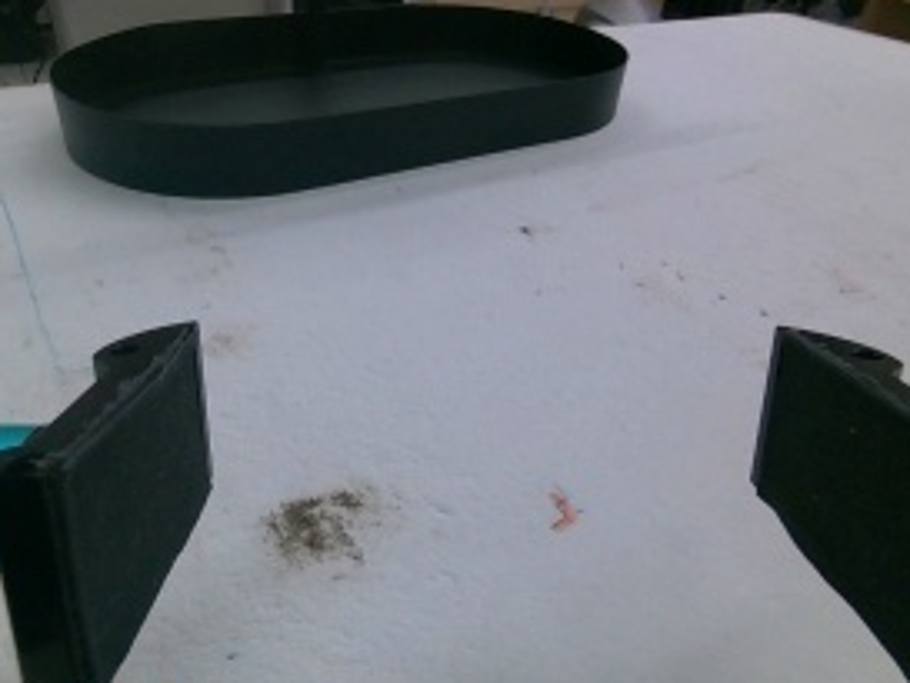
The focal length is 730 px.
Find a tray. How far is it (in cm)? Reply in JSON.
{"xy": [338, 88], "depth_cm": 40.6}
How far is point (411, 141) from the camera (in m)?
0.311
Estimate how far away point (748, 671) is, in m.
0.138
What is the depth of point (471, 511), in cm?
16.6
